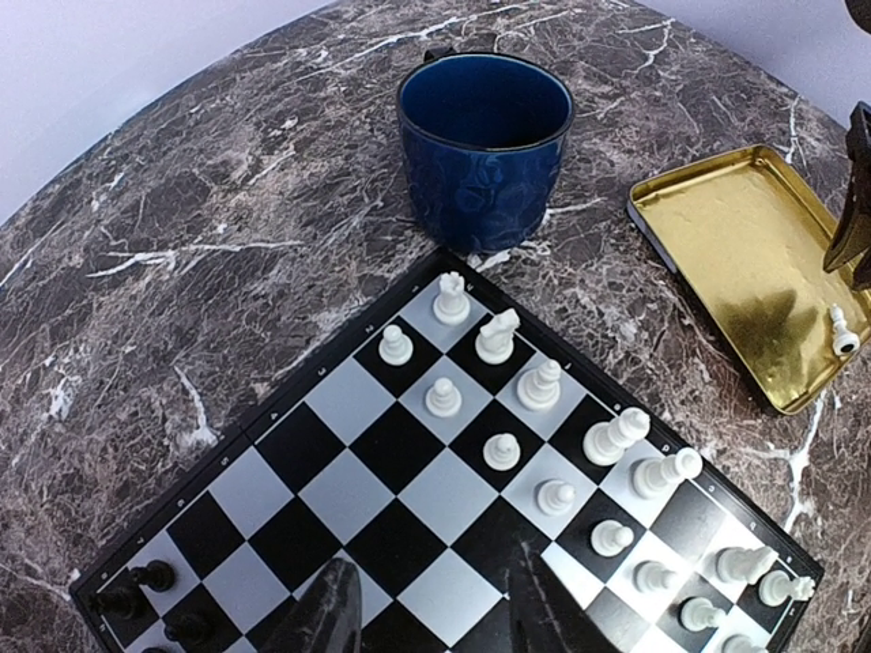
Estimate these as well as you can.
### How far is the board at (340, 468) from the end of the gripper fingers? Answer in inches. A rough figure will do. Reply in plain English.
Straight-line range from the fingertips to the board at (340, 468): 5 inches.

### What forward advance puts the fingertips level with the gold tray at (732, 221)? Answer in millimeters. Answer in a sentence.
The forward offset of the gold tray at (732, 221) from the gripper's fingertips along the gripper's axis is 219 millimeters.

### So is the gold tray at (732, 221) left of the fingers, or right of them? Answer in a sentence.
To center on the gold tray at (732, 221), the arm must translate right.

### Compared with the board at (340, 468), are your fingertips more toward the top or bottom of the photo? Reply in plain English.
The fingertips are nearer the bottom of the photo than the board at (340, 468).

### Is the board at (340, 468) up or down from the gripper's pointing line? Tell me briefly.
Move down.

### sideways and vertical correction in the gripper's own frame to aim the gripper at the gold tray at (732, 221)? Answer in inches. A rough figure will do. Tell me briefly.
You'd move 8 inches to the right and 2 inches up.

